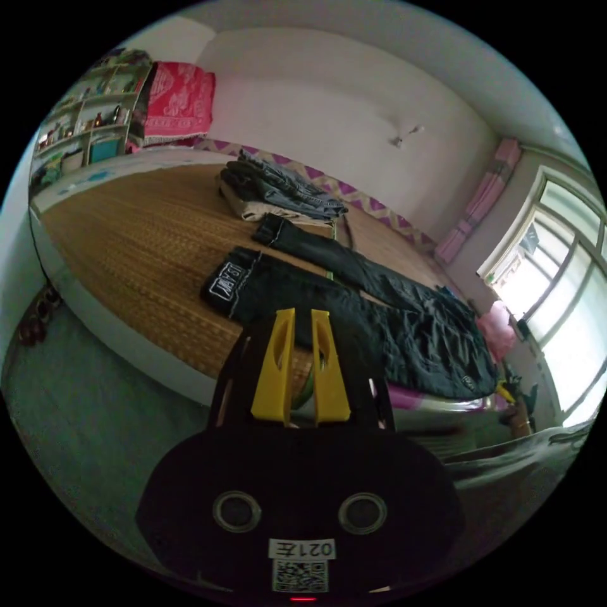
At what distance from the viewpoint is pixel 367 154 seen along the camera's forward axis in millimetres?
1551

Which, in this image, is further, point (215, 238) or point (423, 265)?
point (423, 265)

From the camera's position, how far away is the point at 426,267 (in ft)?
4.303

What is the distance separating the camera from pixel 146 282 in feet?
0.691

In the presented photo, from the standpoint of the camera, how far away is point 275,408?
63 millimetres

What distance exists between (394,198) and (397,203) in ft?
0.221

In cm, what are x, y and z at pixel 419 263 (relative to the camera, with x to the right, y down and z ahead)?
(91.0, -36.3, 125.9)

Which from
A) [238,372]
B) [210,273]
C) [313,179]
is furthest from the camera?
[313,179]

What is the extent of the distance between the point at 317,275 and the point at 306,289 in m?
0.062

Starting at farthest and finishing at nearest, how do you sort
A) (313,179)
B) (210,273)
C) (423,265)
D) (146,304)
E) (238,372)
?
1. (313,179)
2. (423,265)
3. (210,273)
4. (146,304)
5. (238,372)

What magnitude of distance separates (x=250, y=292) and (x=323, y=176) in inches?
87.72

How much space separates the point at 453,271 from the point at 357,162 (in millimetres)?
1767

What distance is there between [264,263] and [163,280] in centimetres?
18.6

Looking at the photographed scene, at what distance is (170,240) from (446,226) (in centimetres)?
290.9

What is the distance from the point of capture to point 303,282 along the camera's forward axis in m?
0.357

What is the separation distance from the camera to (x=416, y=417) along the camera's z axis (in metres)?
0.328

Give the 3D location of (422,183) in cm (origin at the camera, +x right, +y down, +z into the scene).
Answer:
(143.8, -154.8, 162.3)

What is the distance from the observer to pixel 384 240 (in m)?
1.167

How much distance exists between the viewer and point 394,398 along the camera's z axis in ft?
0.978

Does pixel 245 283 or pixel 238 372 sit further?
pixel 245 283

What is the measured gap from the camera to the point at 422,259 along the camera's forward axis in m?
1.490

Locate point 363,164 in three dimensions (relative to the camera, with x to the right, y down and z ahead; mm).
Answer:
(664, -1693, 1652)

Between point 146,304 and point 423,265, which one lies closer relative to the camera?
point 146,304
